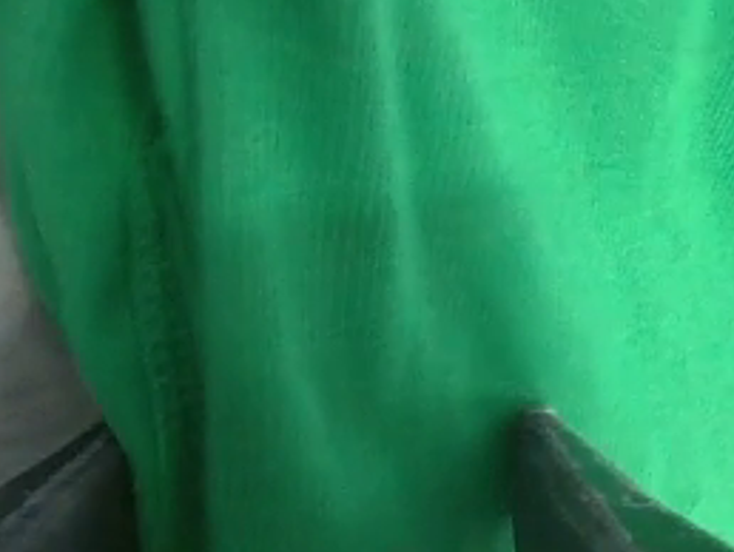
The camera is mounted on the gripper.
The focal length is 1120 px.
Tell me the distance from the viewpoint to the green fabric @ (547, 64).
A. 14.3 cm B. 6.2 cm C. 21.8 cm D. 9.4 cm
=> A. 14.3 cm
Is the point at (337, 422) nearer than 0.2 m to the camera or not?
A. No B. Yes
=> B. Yes
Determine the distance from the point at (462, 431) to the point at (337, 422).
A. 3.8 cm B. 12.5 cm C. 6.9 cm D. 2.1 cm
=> D. 2.1 cm
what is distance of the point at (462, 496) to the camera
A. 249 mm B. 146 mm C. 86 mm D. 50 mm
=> B. 146 mm
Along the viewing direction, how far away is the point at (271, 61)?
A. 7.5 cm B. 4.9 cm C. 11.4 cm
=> C. 11.4 cm
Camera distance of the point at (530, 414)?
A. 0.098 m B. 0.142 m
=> B. 0.142 m
